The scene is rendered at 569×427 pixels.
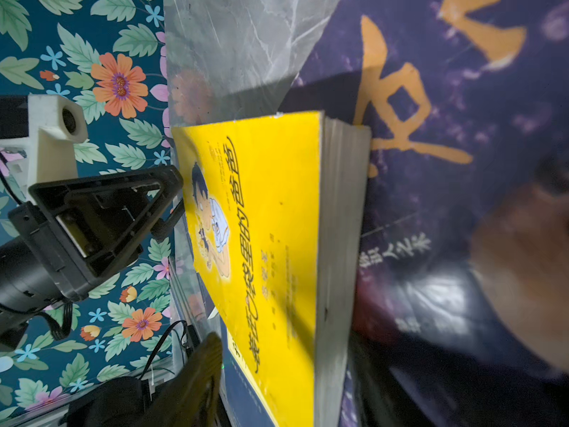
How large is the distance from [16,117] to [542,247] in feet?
0.932

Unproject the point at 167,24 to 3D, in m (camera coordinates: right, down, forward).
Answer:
(-0.187, -0.284, 0.375)

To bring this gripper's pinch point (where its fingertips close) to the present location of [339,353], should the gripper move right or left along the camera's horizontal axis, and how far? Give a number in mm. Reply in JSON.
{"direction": "right", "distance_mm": 23}

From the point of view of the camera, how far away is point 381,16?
0.066 meters

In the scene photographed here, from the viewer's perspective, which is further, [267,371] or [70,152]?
[70,152]

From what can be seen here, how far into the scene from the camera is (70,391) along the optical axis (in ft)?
1.844

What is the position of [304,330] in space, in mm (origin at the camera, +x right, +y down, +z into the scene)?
(8, 40, 90)

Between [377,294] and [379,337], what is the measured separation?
0.051 ft

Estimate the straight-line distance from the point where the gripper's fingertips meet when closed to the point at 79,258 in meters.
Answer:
0.133

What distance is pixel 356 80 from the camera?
76 mm

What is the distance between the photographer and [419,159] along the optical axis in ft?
0.207

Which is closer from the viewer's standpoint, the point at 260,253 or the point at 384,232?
the point at 384,232

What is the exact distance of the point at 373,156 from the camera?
0.073 meters

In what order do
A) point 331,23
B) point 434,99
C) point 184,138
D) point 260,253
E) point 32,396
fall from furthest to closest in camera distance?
1. point 32,396
2. point 184,138
3. point 260,253
4. point 331,23
5. point 434,99

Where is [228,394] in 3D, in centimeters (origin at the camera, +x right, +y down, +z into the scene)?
(-6.0, 18.0, 26.1)

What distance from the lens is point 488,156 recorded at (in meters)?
0.053

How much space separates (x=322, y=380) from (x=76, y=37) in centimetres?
58.8

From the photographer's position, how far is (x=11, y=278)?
16.9 centimetres

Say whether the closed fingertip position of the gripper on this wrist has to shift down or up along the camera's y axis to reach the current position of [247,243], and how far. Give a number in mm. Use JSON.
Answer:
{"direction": "up", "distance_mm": 33}

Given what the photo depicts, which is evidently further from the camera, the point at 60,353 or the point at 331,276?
the point at 60,353

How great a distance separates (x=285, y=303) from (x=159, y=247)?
569mm

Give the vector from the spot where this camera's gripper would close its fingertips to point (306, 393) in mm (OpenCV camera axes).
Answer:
(11, 19, 2)

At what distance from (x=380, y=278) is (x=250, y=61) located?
162 millimetres

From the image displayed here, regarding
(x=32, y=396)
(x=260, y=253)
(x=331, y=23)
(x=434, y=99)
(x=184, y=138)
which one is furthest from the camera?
(x=32, y=396)

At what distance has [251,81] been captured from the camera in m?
0.173

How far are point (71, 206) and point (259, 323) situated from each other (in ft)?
0.441

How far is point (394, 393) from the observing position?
0.066 metres
